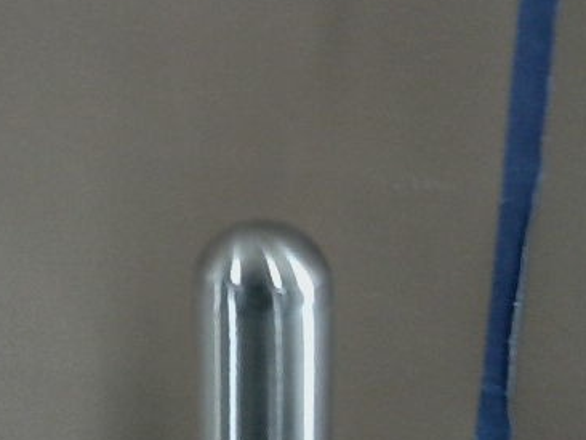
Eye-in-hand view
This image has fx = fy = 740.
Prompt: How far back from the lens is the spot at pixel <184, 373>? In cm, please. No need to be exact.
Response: 23 centimeters.

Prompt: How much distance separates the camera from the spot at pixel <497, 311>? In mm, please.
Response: 213 millimeters.

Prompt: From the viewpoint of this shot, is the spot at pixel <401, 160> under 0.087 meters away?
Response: No.

